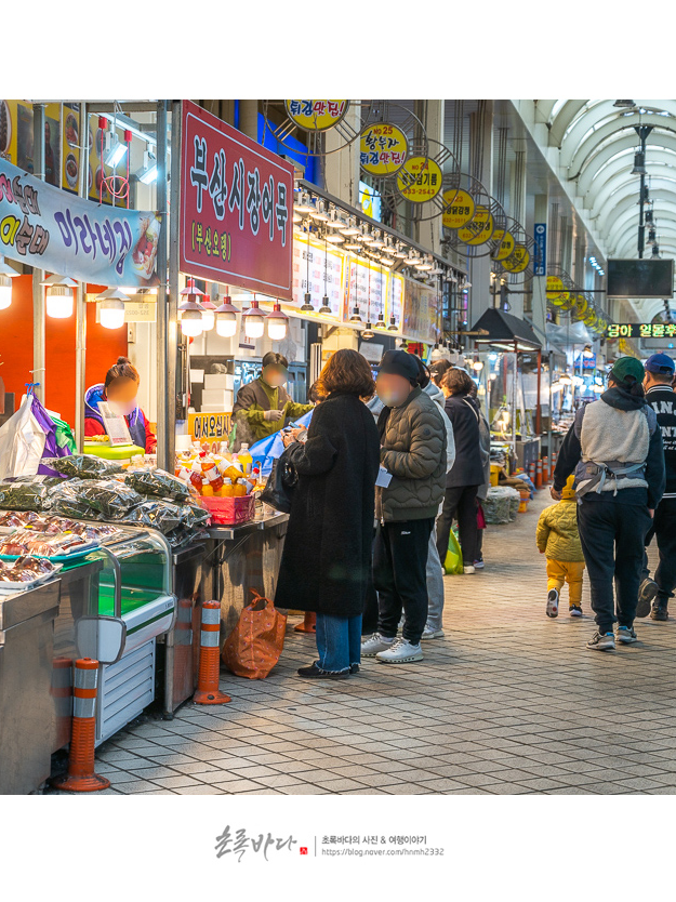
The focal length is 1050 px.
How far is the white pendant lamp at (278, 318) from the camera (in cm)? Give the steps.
Edges: (278, 302), (275, 340)
Real size ~ 32.6 cm
Size in the image = sqrt((278 - 275)**2 + (340 - 302)**2) = 38 px
Distance = focal length * real size / size in the image = 1050 * 32.6 / 38 = 900.8 cm
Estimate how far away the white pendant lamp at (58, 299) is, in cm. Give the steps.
Edges: (60, 275), (60, 318)
Real size ~ 27.9 cm
Size in the image = 318 - 275 = 43 px
Distance = focal length * real size / size in the image = 1050 * 27.9 / 43 = 681.3 cm
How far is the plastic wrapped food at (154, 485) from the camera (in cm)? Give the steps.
Edges: (124, 480), (191, 491)
Real size ~ 34.4 cm
Size in the image = sqrt((191 - 124)**2 + (491 - 480)**2) = 68 px
Distance = focal length * real size / size in the image = 1050 * 34.4 / 68 = 531.2 cm
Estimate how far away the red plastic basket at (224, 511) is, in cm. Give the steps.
Edges: (201, 505), (255, 504)
Real size ~ 28.7 cm
Size in the image = sqrt((255 - 201)**2 + (505 - 504)**2) = 54 px
Distance = focal length * real size / size in the image = 1050 * 28.7 / 54 = 558.1 cm
